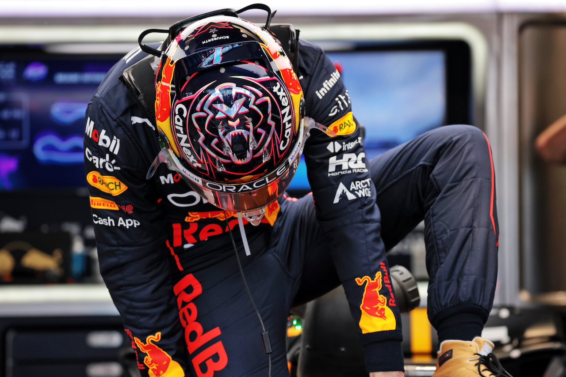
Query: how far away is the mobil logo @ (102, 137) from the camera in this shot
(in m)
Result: ~1.49 m
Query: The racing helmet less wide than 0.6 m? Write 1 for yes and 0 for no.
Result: 1
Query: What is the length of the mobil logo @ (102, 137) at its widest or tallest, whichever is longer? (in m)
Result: ~0.07 m
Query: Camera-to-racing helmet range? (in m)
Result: ~1.33 m
